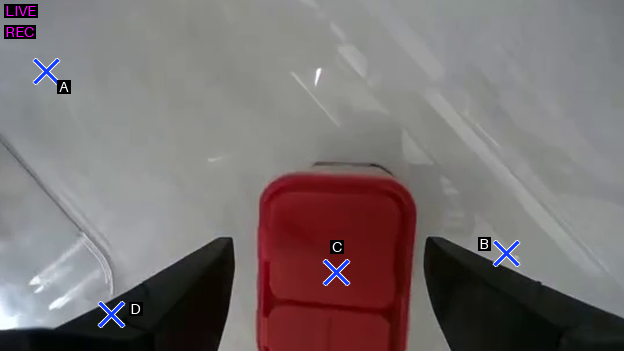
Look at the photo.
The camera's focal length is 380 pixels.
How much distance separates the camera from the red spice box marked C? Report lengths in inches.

4.3

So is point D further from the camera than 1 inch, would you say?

yes

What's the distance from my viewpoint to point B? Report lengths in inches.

7.2

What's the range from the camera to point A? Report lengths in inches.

8.2

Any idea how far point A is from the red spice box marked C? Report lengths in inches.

8.2

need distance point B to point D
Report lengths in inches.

7.0

